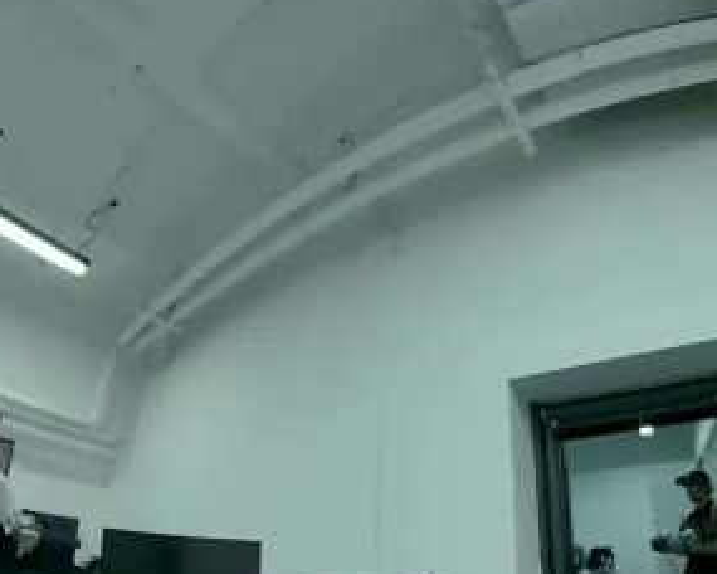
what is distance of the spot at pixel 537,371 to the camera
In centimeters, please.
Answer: Approx. 115.3 centimeters
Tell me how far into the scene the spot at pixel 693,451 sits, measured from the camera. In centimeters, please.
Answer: Approx. 90.1 centimeters
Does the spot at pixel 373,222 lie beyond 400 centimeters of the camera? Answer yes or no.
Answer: No
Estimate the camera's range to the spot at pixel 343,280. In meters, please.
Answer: Approx. 2.276 meters
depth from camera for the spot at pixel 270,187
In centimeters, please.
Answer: Approx. 288.9 centimeters
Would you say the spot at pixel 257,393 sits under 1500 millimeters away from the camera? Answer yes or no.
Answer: No
